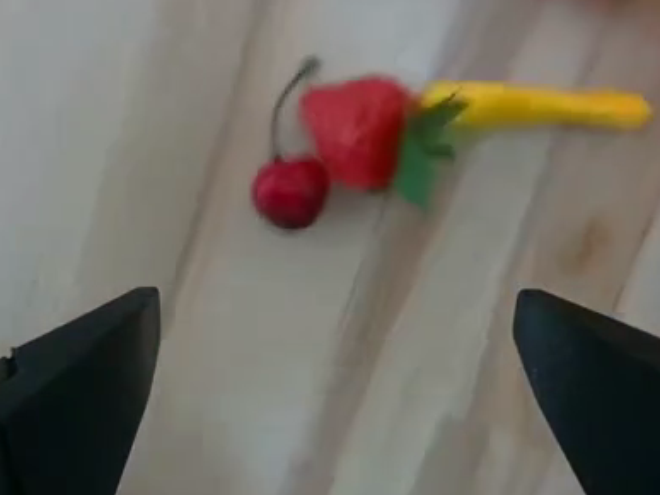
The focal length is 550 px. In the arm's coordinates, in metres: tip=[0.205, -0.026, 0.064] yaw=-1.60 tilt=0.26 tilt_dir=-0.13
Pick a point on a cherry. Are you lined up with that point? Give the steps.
Cherry: pixel (290, 190)
Going straight down, the gripper lands at: (316, 255)
Gap right in the picture ~ -0.009 m
Gap up in the picture ~ 0.022 m
Picture right, in the arm's axes = (cos(yaw), sin(yaw)) = (cos(-1.60), sin(-1.60)) = (-0.029, -1.000)
Picture up, in the arm's axes = (-sin(yaw), cos(yaw)) = (1.000, -0.029)
Move = gap right * picture right + gap up * picture up = -0.009 * (-0.029, -1.000) + 0.022 * (1.000, -0.029) = (0.022, 0.008) m
Target = tip + move = (0.205, -0.026) + (0.022, 0.008) = (0.227, -0.018) m
Length of the move = sqrt(0.022**2 + 0.008**2) = 0.023 m
Lined up (within 0.02 m)? 0.023 >= 0.02, so no
